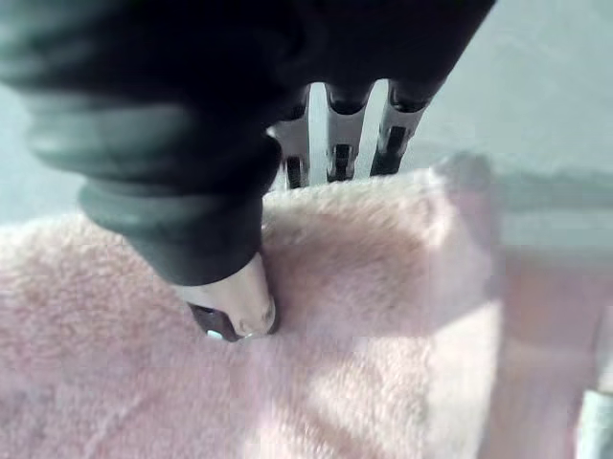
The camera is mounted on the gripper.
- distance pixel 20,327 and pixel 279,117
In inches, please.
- 5.1 inches
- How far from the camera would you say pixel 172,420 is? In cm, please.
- 11.3 centimetres
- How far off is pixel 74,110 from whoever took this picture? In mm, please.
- 41 millimetres
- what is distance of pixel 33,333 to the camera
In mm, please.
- 109 millimetres
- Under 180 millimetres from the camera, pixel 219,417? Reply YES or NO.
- YES
